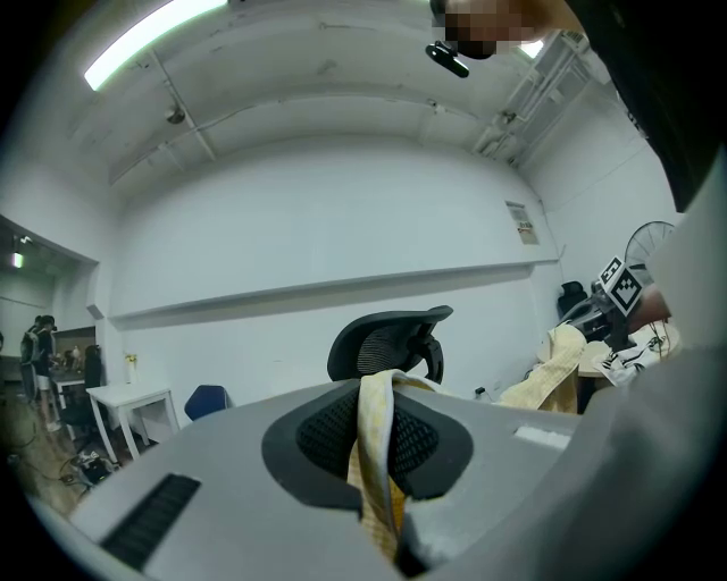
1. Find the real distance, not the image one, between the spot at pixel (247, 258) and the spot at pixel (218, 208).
The actual distance between the spot at pixel (247, 258) and the spot at pixel (218, 208) is close to 0.63 m.
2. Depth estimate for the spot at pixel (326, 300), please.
From the lens, the spot at pixel (326, 300) is about 1.24 m away.
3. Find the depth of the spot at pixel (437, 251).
The spot at pixel (437, 251) sits 1.27 m from the camera.
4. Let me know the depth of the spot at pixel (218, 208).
Seen from the camera, the spot at pixel (218, 208) lies at a depth of 1.15 m.
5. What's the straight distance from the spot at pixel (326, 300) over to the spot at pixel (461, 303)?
Taking depth into account, the spot at pixel (326, 300) and the spot at pixel (461, 303) are 1.11 m apart.
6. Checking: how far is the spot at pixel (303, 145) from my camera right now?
The spot at pixel (303, 145) is at a depth of 1.34 m.
